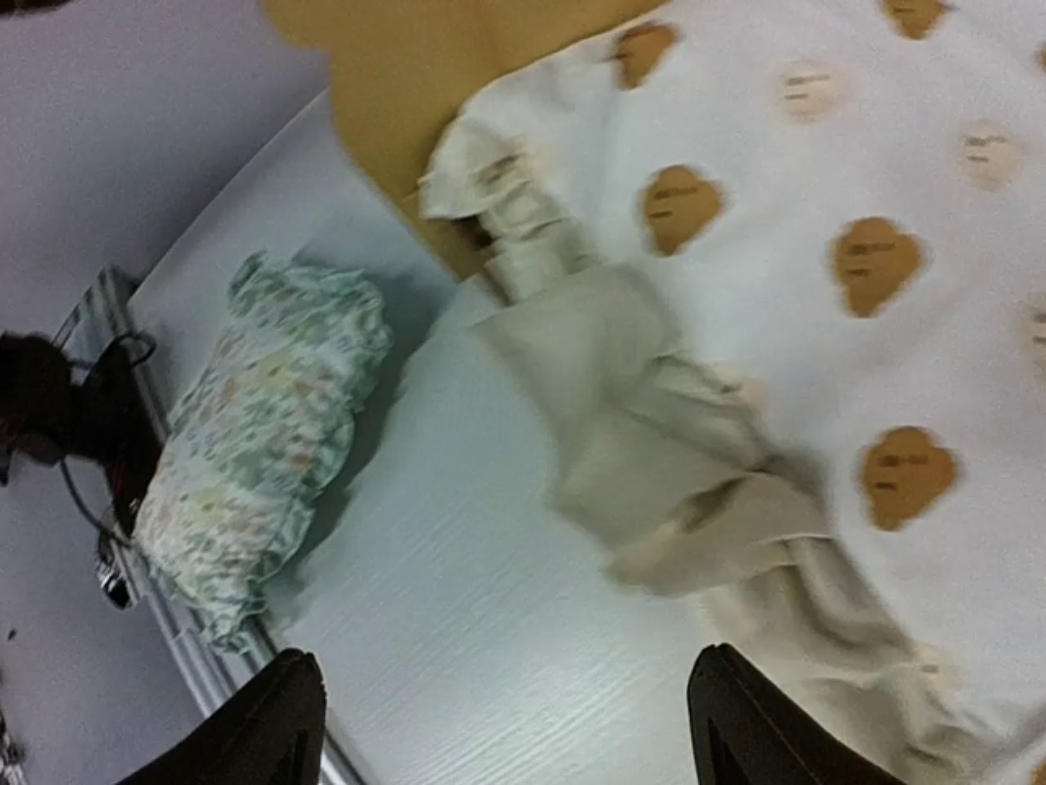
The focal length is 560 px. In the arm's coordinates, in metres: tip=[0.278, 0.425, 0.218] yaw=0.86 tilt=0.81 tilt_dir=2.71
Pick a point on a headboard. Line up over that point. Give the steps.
Headboard: pixel (409, 58)
Spot straight below the gripper: (620, 599)
Offset right in the image ≈ -0.060 m
Offset up in the image ≈ 0.238 m
Image right, in the arm's axes = (cos(yaw), sin(yaw)) = (cos(0.86), sin(0.86)) = (0.652, 0.758)
Image up, in the arm's axes = (-sin(yaw), cos(yaw)) = (-0.758, 0.652)
Move = offset right × image right + offset up × image up = -0.060 × (0.652, 0.758) + 0.238 × (-0.758, 0.652) = (-0.220, 0.110) m
Target = tip + move = (0.278, 0.425) + (-0.220, 0.110) = (0.058, 0.535) m
Length of the move = √((-0.220)² + 0.110²) = 0.246 m
Lined up already (within 0.02 m)? 0.246 ≥ 0.02, so no
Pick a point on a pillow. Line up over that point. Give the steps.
Pillow: pixel (259, 442)
Spot straight below the gripper: (620, 599)
Offset right in the image ≈ -0.220 m
Offset up in the image ≈ 0.095 m
Image right, in the arm's axes = (cos(yaw), sin(yaw)) = (cos(0.86), sin(0.86)) = (0.652, 0.758)
Image up, in the arm's axes = (-sin(yaw), cos(yaw)) = (-0.758, 0.652)
Move = offset right × image right + offset up × image up = -0.220 × (0.652, 0.758) + 0.095 × (-0.758, 0.652) = (-0.215, -0.105) m
Target = tip + move = (0.278, 0.425) + (-0.215, -0.105) = (0.063, 0.320) m
Length of the move = √((-0.215)² + (-0.105)²) = 0.239 m
Lined up already (within 0.02 m)? 0.239 ≥ 0.02, so no
